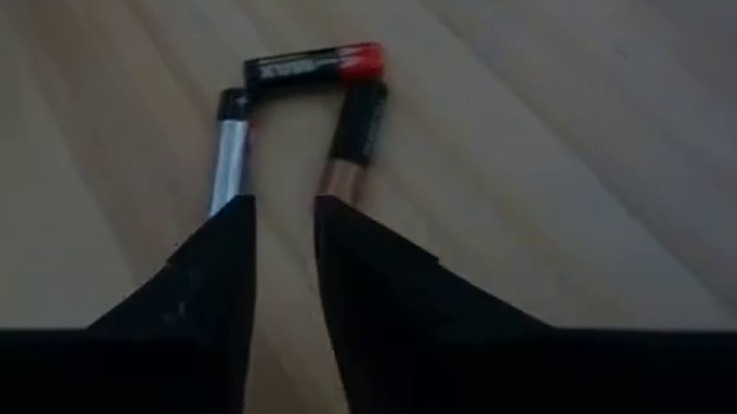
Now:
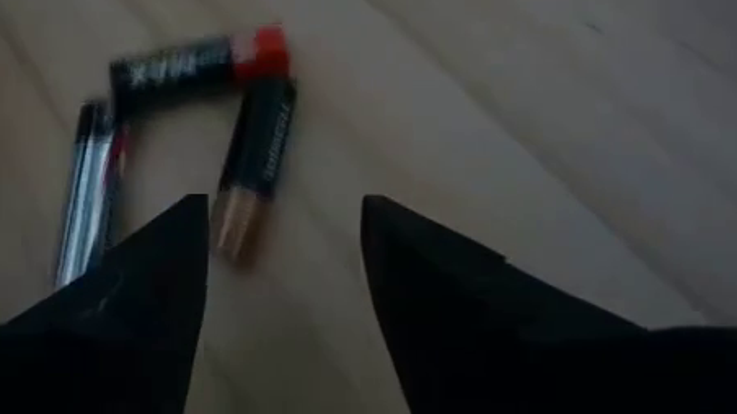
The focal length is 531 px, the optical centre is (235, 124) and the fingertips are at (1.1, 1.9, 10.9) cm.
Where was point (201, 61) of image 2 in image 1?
[317, 65]
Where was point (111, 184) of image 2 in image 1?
[246, 152]
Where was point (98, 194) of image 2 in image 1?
[237, 160]
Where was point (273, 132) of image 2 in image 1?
[369, 122]
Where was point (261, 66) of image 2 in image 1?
[361, 72]
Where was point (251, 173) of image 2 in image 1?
[352, 151]
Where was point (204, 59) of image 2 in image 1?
[320, 64]
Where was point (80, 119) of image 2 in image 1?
[220, 101]
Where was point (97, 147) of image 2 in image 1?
[234, 124]
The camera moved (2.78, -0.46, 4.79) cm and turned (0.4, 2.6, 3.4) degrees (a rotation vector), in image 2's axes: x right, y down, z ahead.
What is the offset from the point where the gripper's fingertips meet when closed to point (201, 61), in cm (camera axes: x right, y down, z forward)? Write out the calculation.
In image 1: (317, 65)
Lens distortion: small
Corrected for the turn = (317, 65) rotated by (-0.4, -2.6, -3.4) degrees = (289, 65)
Parallax in x = 289 − 201 = 88 px
Pixels from centre = 289 − 235 = 54 px
Depth = (focal length × move right − pixels from centre × move ahead) / parallax = (531 × 2.78 − 54 × 4.79) / 88 = (1476.18 − 258.66) / 88 = 1217.52 / 88 = 13.8 cm
Right of the camera = (x − centre x) × depth / focal length = (201 − 235) × 13.8 / 531 = -0.9 cm
Down from the camera = (y − centre y) × depth / focal length = (61 − 124) × 13.8 / 531 = -1.6 cm
Offset = (right, down, depth) − fingertips = (-0.9, -1.6, 13.8) − (1.1, 1.9, 10.9) = (-2.0, -3.5, 2.9) cm
Between the fingers? no
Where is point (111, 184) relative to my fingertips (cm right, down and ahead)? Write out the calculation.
In image 1: (246, 152)
Lens distortion: small
Corrected for the turn = (246, 152) rotated by (-0.4, -2.6, -3.4) degrees = (224, 156)
Parallax in x = 224 − 111 = 113 px
Pixels from centre = 224 − 235 = -11 px
Depth = (focal length × move right − pixels from centre × move ahead) / parallax = (531 × 2.78 − (-11) × 4.79) / 113 = (1476.18 − (-52.69)) / 113 = 1528.87 / 113 = 13.5 cm
Right of the camera = (x − centre x) × depth / focal length = (111 − 235) × 13.5 / 531 = -3.2 cm
Down from the camera = (y − centre y) × depth / focal length = (184 − 124) × 13.5 / 531 = 1.5 cm
Offset = (right, down, depth) − fingertips = (-3.2, 1.5, 13.5) − (1.1, 1.9, 10.9) = (-4.3, -0.4, 2.6) cm
Between the fingers? no
